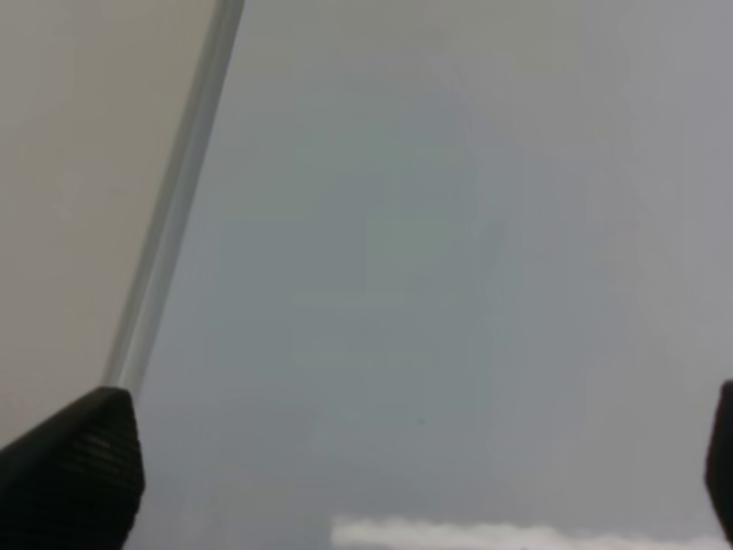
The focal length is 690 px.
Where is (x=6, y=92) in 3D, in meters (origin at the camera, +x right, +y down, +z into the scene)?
(-0.241, -0.123, 0.461)

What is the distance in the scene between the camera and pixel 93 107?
454mm

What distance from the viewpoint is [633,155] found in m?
0.414

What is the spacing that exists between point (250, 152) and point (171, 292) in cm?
10.0

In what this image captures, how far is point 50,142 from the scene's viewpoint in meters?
0.444

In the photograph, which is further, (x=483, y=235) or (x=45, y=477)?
(x=483, y=235)

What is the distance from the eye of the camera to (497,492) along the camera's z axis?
0.343 m

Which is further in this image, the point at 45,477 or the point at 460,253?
the point at 460,253

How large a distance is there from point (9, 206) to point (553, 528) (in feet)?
1.179

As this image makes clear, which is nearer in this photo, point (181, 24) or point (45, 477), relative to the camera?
point (45, 477)

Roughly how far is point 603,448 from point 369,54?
28.0 centimetres

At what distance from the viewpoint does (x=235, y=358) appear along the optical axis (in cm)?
37.8

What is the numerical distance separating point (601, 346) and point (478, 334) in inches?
2.55

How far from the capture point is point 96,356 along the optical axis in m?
0.385

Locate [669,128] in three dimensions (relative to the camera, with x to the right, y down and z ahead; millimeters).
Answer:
(178, -90, 421)

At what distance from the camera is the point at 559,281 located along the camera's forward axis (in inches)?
15.12

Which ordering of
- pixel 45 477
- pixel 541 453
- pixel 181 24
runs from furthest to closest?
1. pixel 181 24
2. pixel 541 453
3. pixel 45 477

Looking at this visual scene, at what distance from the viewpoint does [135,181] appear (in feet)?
1.409

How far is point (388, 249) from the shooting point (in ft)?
1.303

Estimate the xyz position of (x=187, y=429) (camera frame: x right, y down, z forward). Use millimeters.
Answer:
(-97, 78, 364)

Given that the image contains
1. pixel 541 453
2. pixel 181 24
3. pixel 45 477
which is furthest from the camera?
pixel 181 24

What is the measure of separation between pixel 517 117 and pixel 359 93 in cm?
10.0

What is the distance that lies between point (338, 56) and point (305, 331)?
0.625 ft
